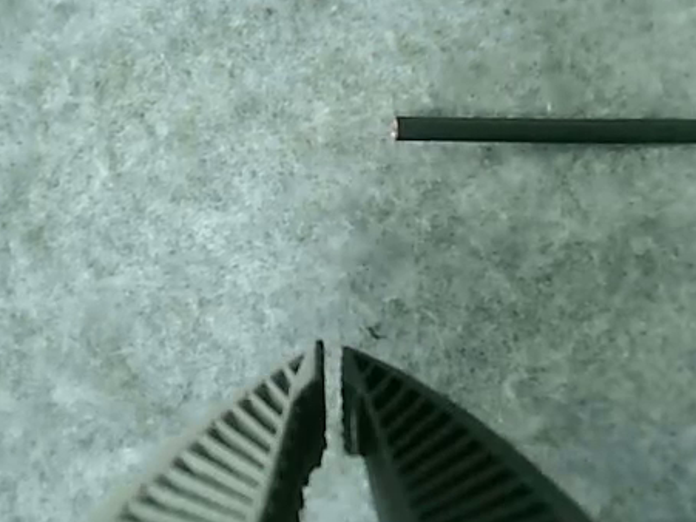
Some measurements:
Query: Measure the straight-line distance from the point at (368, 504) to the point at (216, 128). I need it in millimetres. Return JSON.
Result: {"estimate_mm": 93}
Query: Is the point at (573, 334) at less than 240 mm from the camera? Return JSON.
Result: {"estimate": true}
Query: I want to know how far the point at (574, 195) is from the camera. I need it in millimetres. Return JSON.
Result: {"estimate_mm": 154}
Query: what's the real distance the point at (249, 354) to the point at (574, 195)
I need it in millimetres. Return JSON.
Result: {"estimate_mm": 83}
